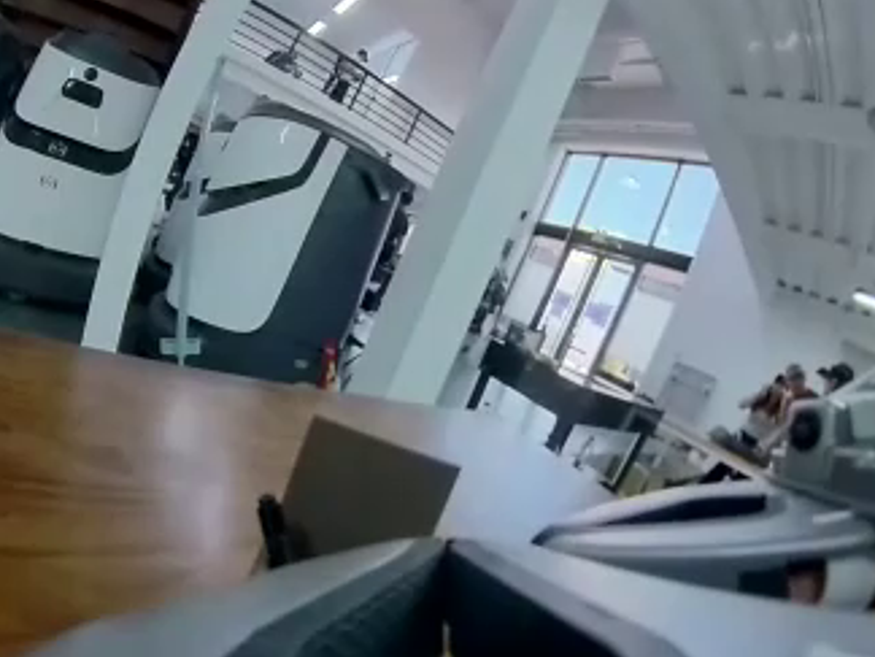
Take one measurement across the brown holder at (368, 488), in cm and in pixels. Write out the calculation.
Actual size ≈ 8.1 cm
Edge pixels: (289, 475), (437, 529)
Apparent size = √((437 - 289)² + (529 - 475)²) = 158 px
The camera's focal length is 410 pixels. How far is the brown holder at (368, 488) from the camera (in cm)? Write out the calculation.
Depth = focal length · actual size / apparent size = 410 · 8.1 / 158 = 21.0 cm
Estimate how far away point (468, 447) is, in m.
0.695
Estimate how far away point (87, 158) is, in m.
1.181
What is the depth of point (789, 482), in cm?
12.3
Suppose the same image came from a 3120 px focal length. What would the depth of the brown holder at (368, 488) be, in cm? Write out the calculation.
Depth = focal length · actual size / apparent size = 3120 · 8.1 / 158 = 159.9 cm
